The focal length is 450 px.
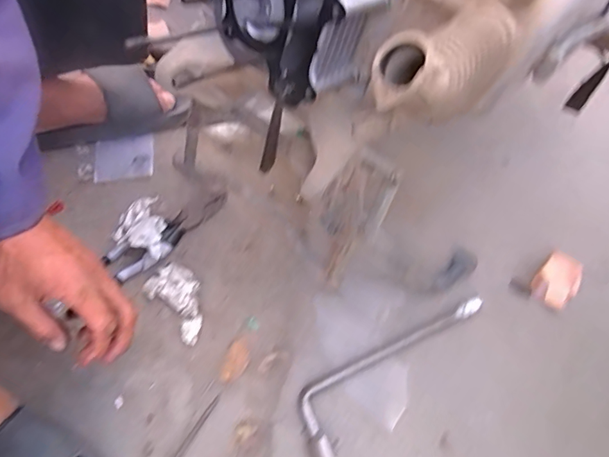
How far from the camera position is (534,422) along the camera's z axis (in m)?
0.496

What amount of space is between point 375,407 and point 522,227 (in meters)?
0.324

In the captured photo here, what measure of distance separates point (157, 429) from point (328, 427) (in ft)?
0.599

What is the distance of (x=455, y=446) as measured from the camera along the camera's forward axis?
47.9 cm

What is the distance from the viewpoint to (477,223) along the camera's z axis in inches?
24.81

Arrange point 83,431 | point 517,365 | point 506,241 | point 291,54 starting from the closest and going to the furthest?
point 291,54
point 83,431
point 517,365
point 506,241

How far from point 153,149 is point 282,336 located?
0.326m

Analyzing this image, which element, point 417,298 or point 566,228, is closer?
point 417,298

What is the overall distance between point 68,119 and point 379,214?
0.417 metres

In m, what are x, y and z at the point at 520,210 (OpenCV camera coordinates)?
(0.299, -0.025, 0.628)

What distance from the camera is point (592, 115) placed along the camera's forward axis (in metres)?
0.685

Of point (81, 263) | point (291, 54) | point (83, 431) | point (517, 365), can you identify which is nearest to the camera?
point (291, 54)

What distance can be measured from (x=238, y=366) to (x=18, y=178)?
296 mm

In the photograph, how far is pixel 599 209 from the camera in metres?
0.634

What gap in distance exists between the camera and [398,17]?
0.341m

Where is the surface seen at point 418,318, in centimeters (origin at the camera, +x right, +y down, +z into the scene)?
(13.2, 10.5, 52.7)

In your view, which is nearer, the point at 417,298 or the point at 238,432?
the point at 238,432

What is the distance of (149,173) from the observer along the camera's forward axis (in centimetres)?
61.9

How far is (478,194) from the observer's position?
2.105ft

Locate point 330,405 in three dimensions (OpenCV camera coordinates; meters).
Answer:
(0.028, 0.194, 0.492)

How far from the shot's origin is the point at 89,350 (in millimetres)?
378

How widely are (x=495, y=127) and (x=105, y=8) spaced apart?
0.526 meters

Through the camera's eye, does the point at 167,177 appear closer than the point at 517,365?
No
